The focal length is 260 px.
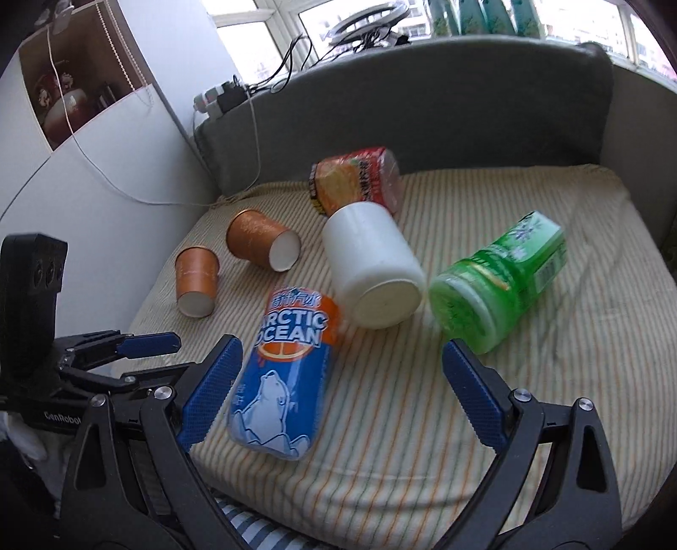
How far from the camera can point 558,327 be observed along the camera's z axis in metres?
0.15

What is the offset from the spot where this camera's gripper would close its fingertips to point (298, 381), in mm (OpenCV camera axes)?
(-27, 35, 24)

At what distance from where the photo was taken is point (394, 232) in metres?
0.21

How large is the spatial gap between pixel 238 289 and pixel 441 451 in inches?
11.52

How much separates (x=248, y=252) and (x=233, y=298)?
0.07m

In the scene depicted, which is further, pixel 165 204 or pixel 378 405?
pixel 165 204

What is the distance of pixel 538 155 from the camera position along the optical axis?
285mm

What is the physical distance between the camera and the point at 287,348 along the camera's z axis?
164 mm

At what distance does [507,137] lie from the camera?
0.954 ft

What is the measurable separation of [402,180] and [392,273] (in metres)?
0.23

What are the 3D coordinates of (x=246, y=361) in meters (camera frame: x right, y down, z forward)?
(-0.094, 0.094, 0.238)

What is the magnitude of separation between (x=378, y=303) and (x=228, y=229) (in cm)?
22.4

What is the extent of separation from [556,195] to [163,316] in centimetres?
58.3

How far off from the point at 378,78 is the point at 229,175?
39.8 cm

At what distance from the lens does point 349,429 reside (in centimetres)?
16.3

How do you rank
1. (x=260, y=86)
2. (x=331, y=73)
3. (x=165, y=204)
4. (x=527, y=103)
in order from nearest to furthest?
(x=527, y=103) < (x=331, y=73) < (x=260, y=86) < (x=165, y=204)

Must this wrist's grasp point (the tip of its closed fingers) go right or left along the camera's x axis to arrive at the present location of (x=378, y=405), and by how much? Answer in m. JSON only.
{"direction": "right", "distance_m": 0.027}

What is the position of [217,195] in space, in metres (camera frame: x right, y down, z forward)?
(-0.329, -0.196, 0.629)

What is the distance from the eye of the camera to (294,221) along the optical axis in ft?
1.26

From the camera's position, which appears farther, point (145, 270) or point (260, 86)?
point (145, 270)

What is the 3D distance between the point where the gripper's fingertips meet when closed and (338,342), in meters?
0.09

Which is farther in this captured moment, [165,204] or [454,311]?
[165,204]

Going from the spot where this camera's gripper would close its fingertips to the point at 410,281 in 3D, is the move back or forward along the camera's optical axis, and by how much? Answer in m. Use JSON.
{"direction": "forward", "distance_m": 0.046}

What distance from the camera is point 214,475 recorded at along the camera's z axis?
16.0 centimetres

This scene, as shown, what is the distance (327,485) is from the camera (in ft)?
0.45

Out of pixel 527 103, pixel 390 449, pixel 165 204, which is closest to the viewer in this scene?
pixel 390 449

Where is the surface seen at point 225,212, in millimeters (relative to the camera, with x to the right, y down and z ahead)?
(-243, -118, 508)
